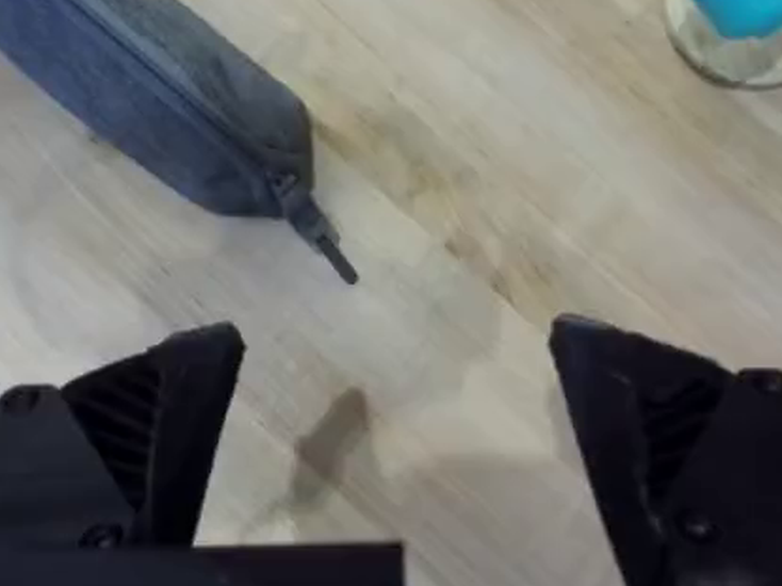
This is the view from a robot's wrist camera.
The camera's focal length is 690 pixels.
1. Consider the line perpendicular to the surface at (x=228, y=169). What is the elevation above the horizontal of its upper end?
~17 degrees
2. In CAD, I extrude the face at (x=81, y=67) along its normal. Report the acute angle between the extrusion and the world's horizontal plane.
~25 degrees
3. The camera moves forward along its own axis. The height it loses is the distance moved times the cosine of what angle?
~11 degrees
